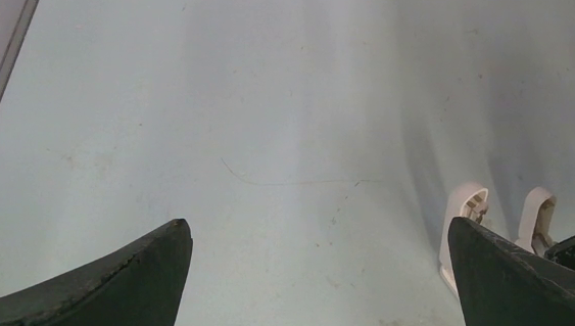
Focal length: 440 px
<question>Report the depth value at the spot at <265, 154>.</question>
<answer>The depth is 454 millimeters.</answer>
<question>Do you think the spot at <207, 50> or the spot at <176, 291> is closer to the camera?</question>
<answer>I'd say the spot at <176, 291>.</answer>
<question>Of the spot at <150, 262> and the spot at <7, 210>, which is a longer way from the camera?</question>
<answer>The spot at <7, 210> sits farther back.</answer>
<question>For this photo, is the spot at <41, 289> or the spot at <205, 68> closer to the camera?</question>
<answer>Should be the spot at <41, 289>.</answer>
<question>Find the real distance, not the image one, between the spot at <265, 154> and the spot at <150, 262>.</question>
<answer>It comes to 340 millimeters.</answer>
